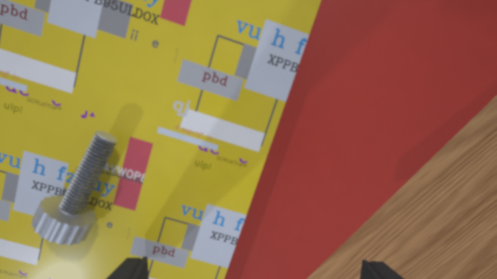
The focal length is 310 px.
Prompt: How far in front of the end effector tip, along its axis, is pixel column 372, row 40?
Response: Approx. 1.8 inches

Prompt: Which way is the bolt from the gripper, left or right?
Response: Left

Prompt: Is the book on the gripper's right or left side?
Response: Left

Prompt: i need the depth for the bolt
Response: Approx. 4.3 inches

Prompt: Give the vertical distance between the gripper's pointing direction and pixel column 372, row 40 in the hand-mounted camera view.
Response: Up: 3.5 inches

Prompt: How much do the fingers need to go left or right to get in line with pixel column 95, row 62?
Response: Left: 2.2 inches

Prompt: To get the tool pointing straight at pixel column 299, row 56, which way do I go and by how much?
Response: Right: 0.6 inches, then up: 3.1 inches

Prompt: How far laterally do the gripper fingers have to travel to be aligned with pixel column 372, row 40?
Response: Right: 2.2 inches

